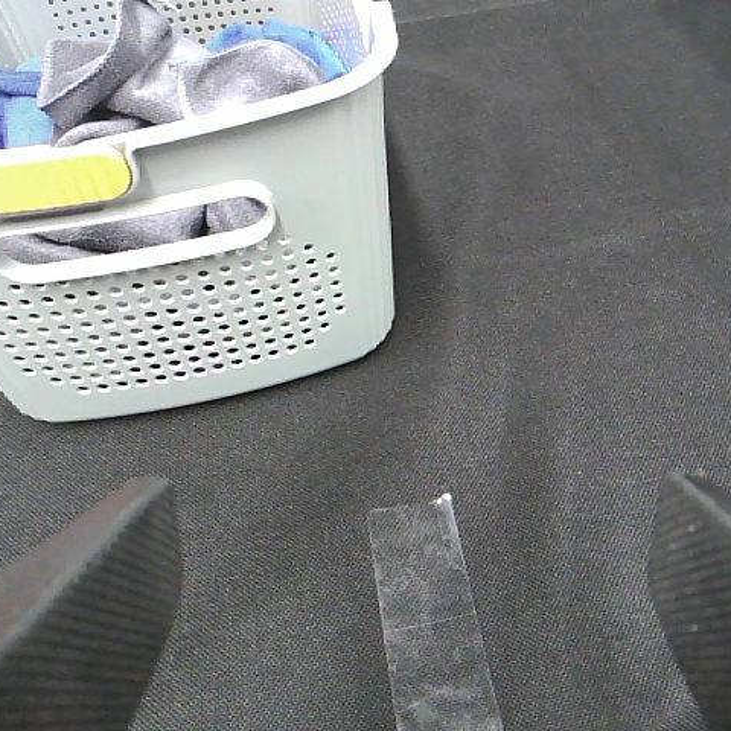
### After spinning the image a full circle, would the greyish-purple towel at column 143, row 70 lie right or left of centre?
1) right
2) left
2

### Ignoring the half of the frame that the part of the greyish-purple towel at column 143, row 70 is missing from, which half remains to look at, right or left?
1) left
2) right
1

